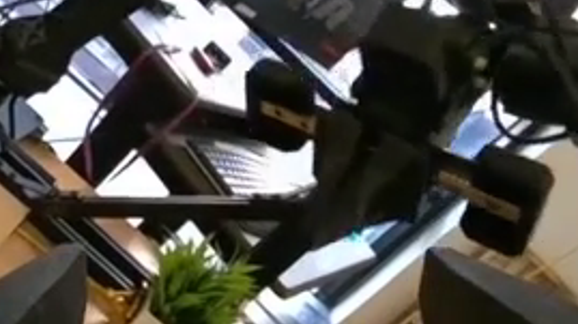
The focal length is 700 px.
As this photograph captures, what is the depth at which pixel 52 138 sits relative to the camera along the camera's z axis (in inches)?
43.22

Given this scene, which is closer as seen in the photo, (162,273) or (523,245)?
(523,245)

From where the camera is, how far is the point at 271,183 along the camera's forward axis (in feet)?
4.289

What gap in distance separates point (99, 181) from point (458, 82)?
2.823ft

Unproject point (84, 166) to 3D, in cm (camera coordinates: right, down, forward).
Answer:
(-34.9, 0.7, 115.0)

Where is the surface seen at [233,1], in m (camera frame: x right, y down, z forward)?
(-0.096, -0.267, 1.148)

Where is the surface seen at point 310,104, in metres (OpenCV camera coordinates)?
(0.012, -0.037, 0.444)

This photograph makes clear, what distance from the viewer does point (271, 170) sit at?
1377 mm

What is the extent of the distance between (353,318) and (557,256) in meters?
1.003

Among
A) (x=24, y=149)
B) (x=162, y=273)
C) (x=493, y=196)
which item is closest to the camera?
(x=493, y=196)

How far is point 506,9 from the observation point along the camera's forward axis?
465mm

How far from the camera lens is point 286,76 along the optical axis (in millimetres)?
445

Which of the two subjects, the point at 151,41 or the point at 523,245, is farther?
the point at 151,41

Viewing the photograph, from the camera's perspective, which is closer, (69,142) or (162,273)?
(162,273)

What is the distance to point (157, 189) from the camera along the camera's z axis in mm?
1124

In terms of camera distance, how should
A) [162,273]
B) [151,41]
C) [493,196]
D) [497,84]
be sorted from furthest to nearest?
[151,41], [162,273], [497,84], [493,196]

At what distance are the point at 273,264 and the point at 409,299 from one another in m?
2.965

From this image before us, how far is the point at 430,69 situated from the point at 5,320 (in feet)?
1.136

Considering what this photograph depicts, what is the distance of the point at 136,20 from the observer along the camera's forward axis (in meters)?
1.136

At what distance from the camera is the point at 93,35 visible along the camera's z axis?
0.706 metres

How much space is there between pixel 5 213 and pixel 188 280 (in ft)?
0.841

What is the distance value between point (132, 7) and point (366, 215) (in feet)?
1.266

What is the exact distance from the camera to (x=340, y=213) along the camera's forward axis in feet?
1.348
